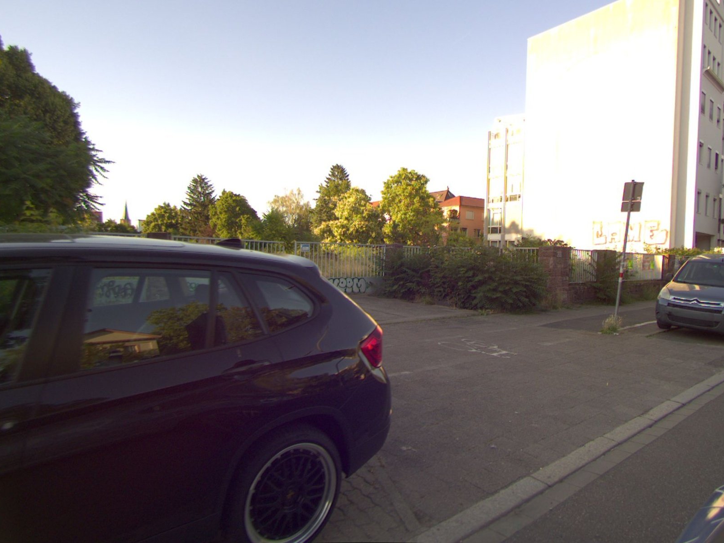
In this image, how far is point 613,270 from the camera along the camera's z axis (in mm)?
14683

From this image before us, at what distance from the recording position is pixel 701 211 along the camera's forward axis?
109 ft

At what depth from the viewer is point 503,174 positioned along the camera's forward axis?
175ft

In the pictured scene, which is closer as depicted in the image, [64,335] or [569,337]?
[64,335]

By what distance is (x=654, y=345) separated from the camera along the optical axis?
26.1 feet

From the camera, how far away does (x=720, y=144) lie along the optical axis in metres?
35.8

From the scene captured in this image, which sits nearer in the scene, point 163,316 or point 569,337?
point 163,316

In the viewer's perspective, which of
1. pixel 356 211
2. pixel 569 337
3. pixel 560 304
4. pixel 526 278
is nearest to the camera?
pixel 569 337

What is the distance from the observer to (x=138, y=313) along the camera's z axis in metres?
3.08

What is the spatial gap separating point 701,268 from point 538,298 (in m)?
3.94

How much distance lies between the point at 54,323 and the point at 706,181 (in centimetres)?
4251

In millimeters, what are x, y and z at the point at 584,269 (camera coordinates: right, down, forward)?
(7468, -47, 14896)

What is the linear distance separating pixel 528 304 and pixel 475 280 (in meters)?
1.58

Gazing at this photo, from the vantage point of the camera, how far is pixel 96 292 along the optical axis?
1.80 metres

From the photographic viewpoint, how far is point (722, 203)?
37.1m

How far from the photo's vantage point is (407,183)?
60776 mm

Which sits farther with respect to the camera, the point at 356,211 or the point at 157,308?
the point at 356,211

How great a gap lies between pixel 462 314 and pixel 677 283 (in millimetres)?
4795

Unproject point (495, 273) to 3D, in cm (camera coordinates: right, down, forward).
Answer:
(350, 6, 1169)

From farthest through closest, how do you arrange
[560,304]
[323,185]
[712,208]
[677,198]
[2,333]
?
1. [323,185]
2. [712,208]
3. [677,198]
4. [560,304]
5. [2,333]

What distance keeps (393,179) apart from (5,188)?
5235 cm

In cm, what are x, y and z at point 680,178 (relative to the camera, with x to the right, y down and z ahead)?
(2387, -673, 3310)

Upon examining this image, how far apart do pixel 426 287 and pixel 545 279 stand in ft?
11.0
